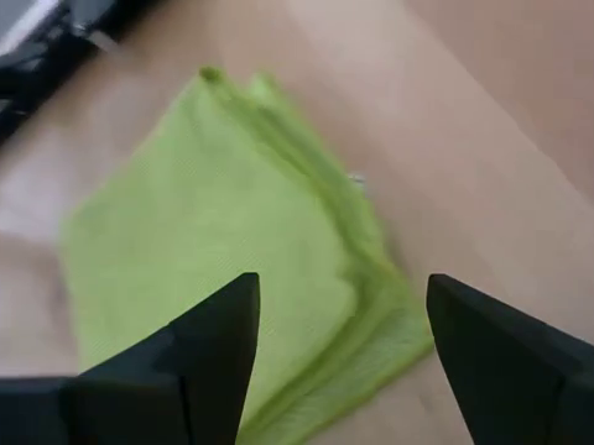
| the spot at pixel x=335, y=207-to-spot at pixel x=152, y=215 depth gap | 6 cm. |
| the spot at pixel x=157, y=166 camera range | 23 cm. |
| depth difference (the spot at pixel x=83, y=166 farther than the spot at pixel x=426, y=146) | 14 cm. |
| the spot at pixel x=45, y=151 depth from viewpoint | 33 cm. |
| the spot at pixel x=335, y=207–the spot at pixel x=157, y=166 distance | 12 cm. |
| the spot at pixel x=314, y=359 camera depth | 14 cm. |
